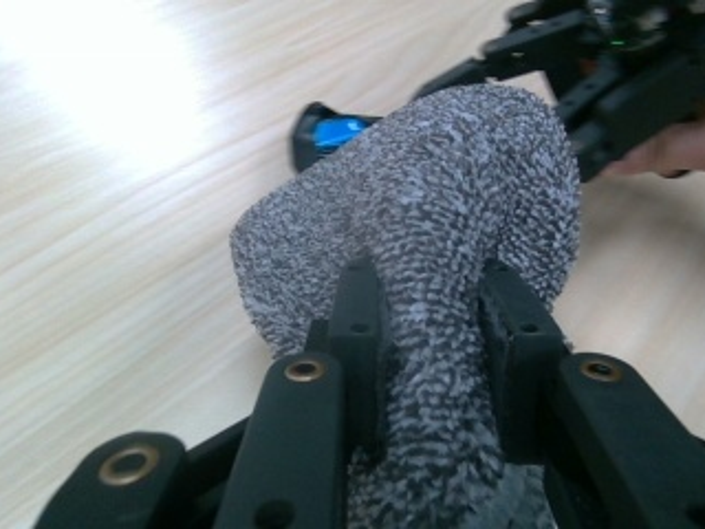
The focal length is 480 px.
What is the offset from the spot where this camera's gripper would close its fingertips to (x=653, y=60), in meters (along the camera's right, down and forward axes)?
(0.101, -0.087, 0.066)

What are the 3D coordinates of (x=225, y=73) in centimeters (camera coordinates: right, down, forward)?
(-8.1, -12.3, 31.1)

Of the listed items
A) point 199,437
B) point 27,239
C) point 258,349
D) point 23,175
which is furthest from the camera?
point 23,175

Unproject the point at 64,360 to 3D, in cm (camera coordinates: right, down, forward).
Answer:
(-11.8, 4.0, 20.3)

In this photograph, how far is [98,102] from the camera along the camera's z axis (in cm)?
28.7

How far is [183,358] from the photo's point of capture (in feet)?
0.679

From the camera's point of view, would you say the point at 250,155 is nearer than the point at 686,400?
No

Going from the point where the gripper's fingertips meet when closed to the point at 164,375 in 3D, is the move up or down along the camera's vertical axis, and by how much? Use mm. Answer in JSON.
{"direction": "down", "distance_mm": 39}

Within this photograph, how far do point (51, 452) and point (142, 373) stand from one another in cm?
4.0

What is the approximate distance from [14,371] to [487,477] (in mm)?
204

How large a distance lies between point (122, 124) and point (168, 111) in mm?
27

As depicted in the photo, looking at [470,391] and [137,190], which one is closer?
[470,391]

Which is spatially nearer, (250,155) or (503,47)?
(503,47)

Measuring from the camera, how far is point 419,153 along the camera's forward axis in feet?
0.297

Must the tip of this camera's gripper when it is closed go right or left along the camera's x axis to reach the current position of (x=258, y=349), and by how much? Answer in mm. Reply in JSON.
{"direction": "left", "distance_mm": 56}

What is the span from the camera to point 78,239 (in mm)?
235

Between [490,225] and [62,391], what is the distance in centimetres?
18.7

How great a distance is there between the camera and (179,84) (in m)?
0.302

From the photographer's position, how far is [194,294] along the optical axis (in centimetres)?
22.4

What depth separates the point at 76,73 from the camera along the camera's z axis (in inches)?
11.79

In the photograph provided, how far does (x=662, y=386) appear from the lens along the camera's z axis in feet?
0.705

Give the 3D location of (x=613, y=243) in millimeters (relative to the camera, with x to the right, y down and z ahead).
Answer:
(146, -12, 259)

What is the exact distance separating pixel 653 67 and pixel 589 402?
17.5 centimetres

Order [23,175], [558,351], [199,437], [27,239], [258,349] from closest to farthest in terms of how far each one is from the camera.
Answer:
[558,351], [199,437], [258,349], [27,239], [23,175]

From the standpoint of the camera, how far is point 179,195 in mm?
254

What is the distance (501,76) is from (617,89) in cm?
6.9

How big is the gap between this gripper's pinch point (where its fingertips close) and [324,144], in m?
0.146
